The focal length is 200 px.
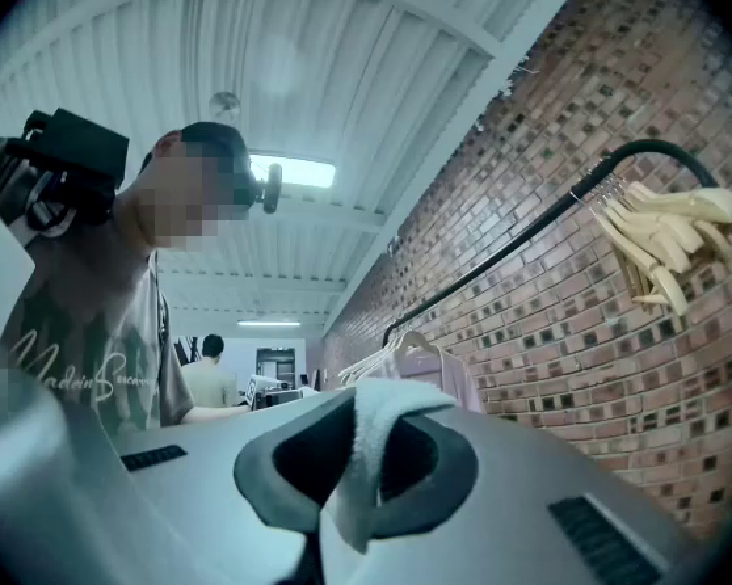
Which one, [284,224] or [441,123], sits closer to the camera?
[441,123]

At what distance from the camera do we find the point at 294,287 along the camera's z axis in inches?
119.46

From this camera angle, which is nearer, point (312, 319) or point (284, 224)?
point (284, 224)

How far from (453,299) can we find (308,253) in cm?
199.3

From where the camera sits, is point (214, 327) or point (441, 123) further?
point (214, 327)

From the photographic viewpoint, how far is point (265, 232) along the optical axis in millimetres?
2052

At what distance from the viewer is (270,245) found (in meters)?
2.271

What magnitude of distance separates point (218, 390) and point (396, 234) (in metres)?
1.943

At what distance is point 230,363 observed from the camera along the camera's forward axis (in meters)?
4.779

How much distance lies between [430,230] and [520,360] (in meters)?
0.902

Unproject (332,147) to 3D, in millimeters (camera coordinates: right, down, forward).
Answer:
(-252, -1123, 1324)

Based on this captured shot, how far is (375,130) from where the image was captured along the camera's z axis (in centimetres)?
124.1

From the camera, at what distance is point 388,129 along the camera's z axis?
4.061 ft

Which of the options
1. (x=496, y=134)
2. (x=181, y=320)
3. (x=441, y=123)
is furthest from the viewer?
(x=181, y=320)

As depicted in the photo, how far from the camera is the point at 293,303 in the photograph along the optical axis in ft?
12.604

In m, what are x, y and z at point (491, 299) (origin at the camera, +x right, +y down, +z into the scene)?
(0.564, 0.033, 0.816)

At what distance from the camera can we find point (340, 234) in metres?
2.263

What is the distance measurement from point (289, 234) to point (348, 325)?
146.8 centimetres

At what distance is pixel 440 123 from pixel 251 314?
438.0cm

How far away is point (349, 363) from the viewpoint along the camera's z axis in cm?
267.5

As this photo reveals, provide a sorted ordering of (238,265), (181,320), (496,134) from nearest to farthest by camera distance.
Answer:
1. (496,134)
2. (238,265)
3. (181,320)

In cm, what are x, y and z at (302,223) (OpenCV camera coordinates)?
(-68.7, -74.8, 202.7)

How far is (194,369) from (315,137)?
204.1 centimetres
